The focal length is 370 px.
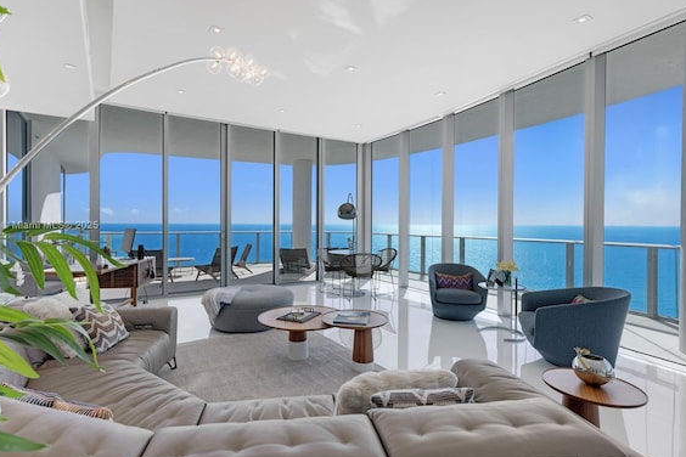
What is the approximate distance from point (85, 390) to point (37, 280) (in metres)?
1.75

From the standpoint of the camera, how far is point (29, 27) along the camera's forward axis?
278 centimetres

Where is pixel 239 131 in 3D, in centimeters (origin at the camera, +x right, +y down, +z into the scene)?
(-201, -187, 710)

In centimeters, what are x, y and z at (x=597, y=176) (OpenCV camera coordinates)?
(281, -57, 420)

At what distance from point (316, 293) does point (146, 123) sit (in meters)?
4.19

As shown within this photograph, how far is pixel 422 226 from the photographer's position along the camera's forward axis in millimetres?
7127

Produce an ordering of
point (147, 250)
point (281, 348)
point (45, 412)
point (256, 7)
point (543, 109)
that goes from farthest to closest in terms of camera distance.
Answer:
point (147, 250), point (543, 109), point (281, 348), point (256, 7), point (45, 412)

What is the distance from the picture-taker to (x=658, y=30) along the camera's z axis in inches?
146

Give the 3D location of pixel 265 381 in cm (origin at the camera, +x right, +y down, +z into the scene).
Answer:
(-63, 124, 300)

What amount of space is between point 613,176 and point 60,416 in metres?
5.00

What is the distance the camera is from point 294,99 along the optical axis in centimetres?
537

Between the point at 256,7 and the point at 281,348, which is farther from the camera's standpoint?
the point at 281,348

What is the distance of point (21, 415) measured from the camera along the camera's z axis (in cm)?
109

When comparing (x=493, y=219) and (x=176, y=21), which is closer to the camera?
(x=176, y=21)

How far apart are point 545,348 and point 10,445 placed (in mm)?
3767

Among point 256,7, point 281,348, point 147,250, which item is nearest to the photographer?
point 256,7

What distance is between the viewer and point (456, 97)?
17.6 ft

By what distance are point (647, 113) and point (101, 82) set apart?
6.64 meters

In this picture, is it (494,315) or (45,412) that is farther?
(494,315)

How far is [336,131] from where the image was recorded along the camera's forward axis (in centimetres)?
741

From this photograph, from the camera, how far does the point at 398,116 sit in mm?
6287

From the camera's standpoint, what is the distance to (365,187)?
8.50 meters

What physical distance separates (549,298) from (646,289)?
4.96ft
